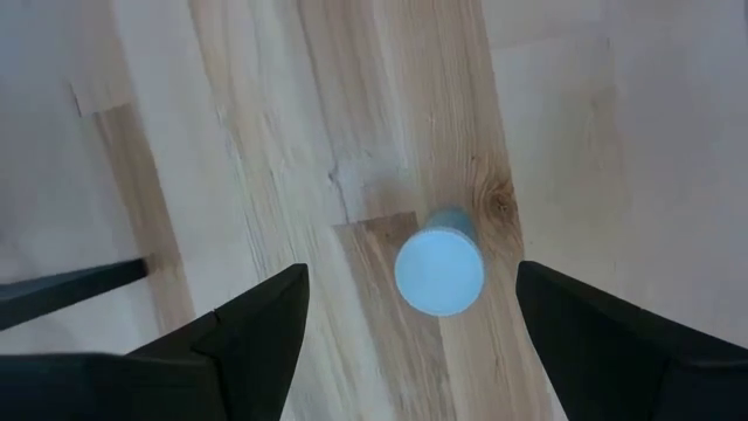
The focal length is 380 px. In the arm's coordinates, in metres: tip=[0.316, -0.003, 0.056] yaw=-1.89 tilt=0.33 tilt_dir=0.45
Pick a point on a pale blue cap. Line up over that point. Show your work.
Pale blue cap: at (438, 271)
Where the gripper would land: (414, 278)
Error right in the image ≈ 0.007 m
Error up in the image ≈ 0.002 m
Image right, in the arm's axes = (cos(yaw), sin(yaw)) = (cos(-1.89), sin(-1.89)) = (-0.314, -0.949)
Image up, in the arm's axes = (-sin(yaw), cos(yaw)) = (0.949, -0.314)
Move = error right * image right + error up * image up = 0.007 * (-0.314, -0.949) + 0.002 * (0.949, -0.314) = (0.000, -0.007) m
New position = tip + move = (0.316, -0.003) + (0.000, -0.007) = (0.316, -0.010) m
Distance to move = sqrt(0.000^2 + (-0.007)^2) = 0.007 m
Lined up before the move (within 0.02 m)? 0.007 < 0.02, so yes
